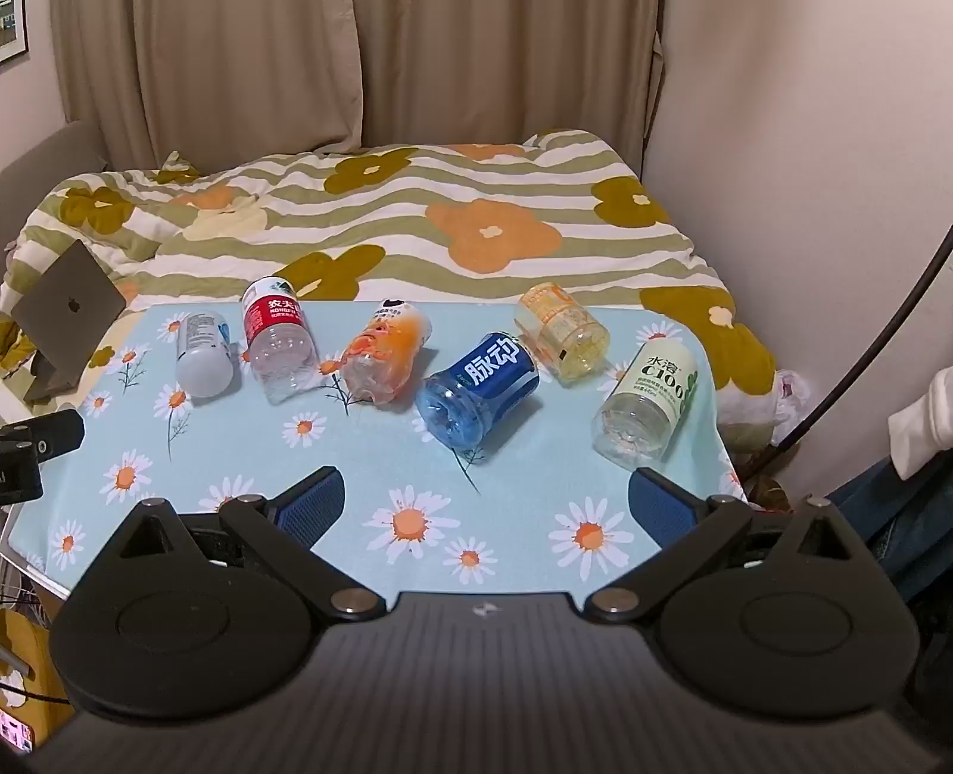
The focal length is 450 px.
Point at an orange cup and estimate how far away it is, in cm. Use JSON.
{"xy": [385, 354], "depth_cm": 35.8}
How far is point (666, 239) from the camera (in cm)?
88.6
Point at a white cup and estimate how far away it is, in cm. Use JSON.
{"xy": [204, 352], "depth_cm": 35.5}
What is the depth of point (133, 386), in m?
0.390
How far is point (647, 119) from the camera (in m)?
1.237
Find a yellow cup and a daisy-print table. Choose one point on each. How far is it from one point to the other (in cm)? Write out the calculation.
Yellow cup: pixel (562, 336), depth: about 38.6 cm
Daisy-print table: pixel (370, 476), depth: about 34.1 cm
Difference in the image plane: about 19.7 cm
Depth difference = 38.6 - 34.1 = 4.5 cm
Straight-line distance = sqrt(difference in the image plane^2 + depth difference^2) = sqrt(19.7^2 + 4.5^2) = 20.2 cm
